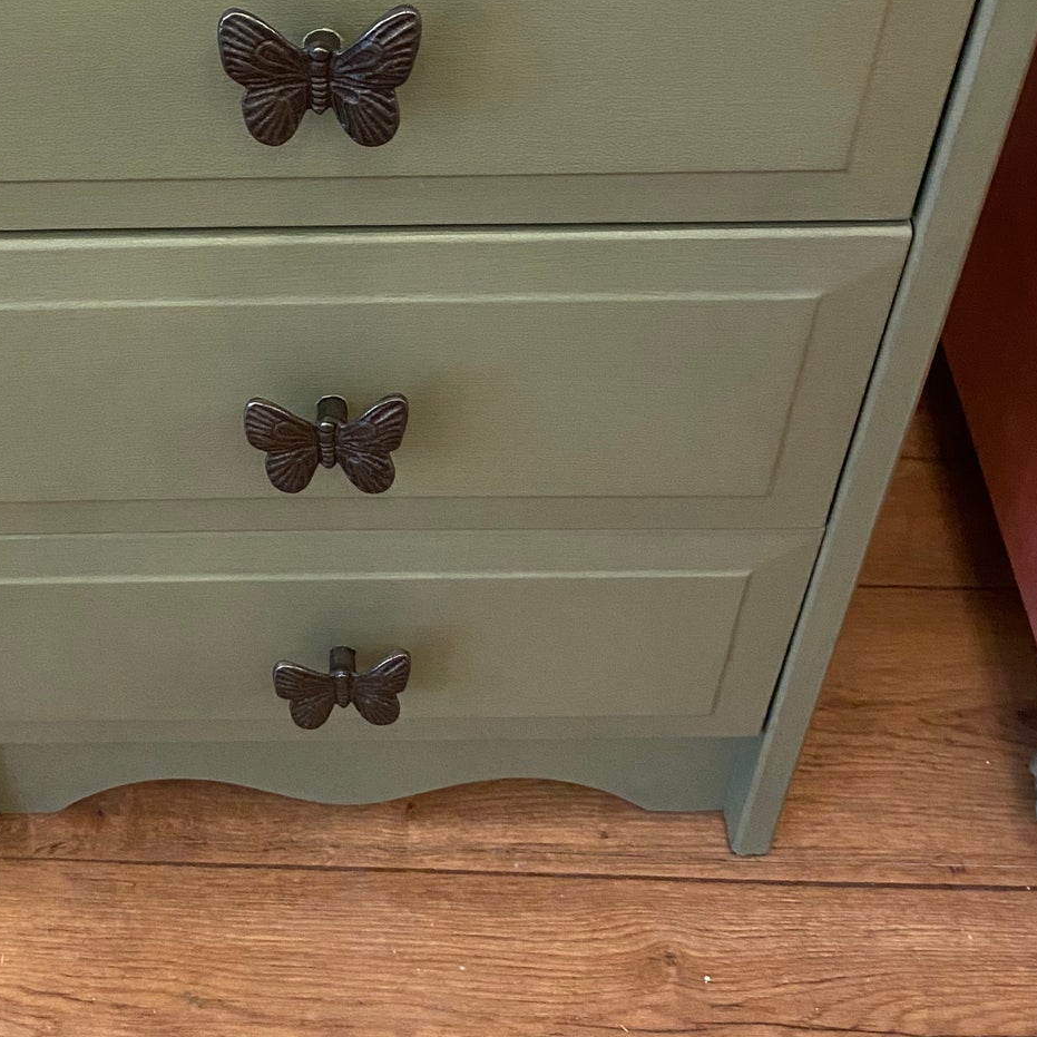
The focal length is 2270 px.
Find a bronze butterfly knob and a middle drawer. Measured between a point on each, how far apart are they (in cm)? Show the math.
Bronze butterfly knob: pixel (319, 75), depth ~ 66.4 cm
Middle drawer: pixel (358, 328), depth ~ 74.2 cm
Offset across the image ~ 8.0 cm
Depth offset = 74.2 - 66.4 = 7.8 cm
Distance = sqrt(offset across the image**2 + depth offset**2) = sqrt(8.0**2 + 7.8**2) = 11.2 cm
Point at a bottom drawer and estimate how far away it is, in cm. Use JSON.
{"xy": [323, 603], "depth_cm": 83.6}
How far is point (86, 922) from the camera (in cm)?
94.6
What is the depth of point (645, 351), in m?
0.745
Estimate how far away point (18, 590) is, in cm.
82.9
